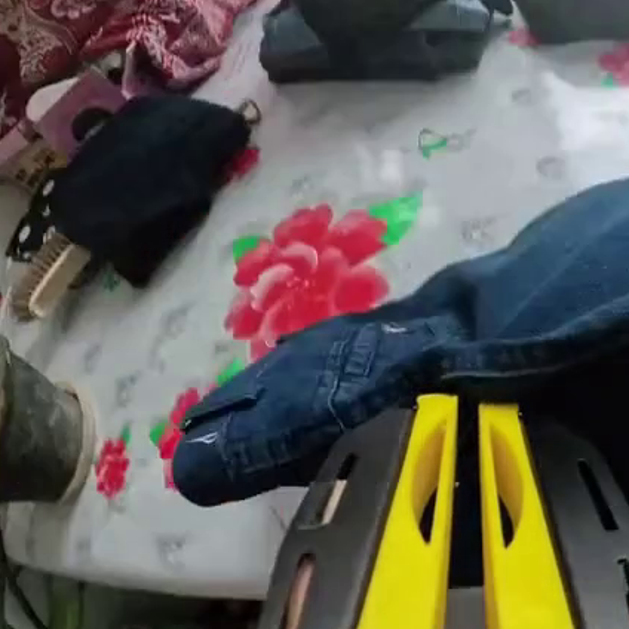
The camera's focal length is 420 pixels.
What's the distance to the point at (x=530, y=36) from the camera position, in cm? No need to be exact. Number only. 46
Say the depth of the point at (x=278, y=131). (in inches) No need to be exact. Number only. 22
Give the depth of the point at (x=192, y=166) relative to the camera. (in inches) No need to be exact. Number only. 21
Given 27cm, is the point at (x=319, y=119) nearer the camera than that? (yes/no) no
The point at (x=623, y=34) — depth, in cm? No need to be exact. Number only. 39
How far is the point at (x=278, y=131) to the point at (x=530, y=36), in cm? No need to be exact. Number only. 36
